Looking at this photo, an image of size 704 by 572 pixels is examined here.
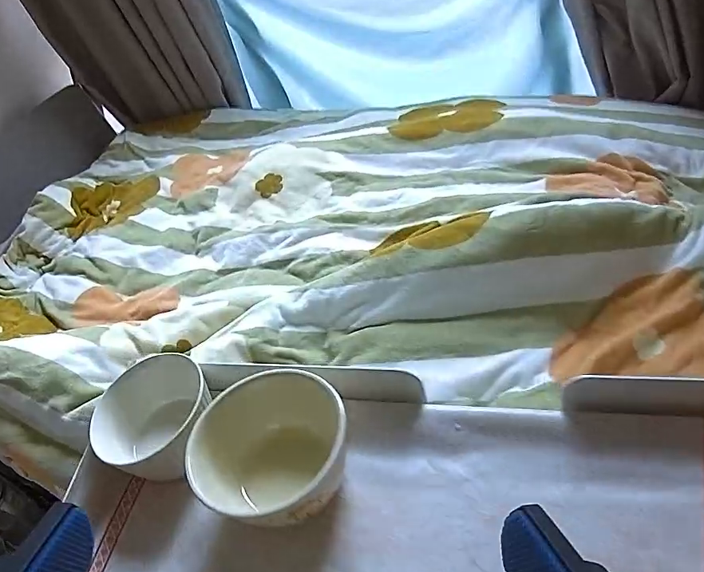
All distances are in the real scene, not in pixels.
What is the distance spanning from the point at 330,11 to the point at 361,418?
4.302 ft

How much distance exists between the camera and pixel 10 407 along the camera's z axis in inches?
25.03

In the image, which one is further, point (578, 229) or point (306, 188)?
point (306, 188)

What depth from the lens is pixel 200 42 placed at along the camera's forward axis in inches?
51.92

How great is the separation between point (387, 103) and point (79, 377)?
1157 millimetres

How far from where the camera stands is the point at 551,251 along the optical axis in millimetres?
617

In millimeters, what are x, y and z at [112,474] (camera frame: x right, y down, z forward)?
(-208, 159, 367)

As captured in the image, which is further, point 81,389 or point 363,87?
point 363,87

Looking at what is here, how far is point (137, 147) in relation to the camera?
1.343 m

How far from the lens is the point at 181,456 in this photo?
0.341 m

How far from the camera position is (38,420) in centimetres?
62.9

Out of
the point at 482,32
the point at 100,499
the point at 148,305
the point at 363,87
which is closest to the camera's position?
the point at 100,499

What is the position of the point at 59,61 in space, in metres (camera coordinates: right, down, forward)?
(-0.954, -0.830, 1.350)

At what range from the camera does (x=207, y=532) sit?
31.7cm

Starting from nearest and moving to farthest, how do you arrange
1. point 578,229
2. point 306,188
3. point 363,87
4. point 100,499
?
point 100,499 → point 578,229 → point 306,188 → point 363,87

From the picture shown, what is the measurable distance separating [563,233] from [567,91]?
904 mm

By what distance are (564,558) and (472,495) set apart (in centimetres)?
23.0

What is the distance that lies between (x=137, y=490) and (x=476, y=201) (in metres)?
0.676

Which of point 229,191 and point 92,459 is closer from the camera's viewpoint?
point 92,459

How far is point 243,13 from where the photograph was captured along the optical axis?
53.00 inches

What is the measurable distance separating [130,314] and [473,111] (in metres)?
0.843

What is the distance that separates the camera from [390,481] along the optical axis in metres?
0.317

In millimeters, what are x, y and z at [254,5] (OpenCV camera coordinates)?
(-265, -881, 1320)
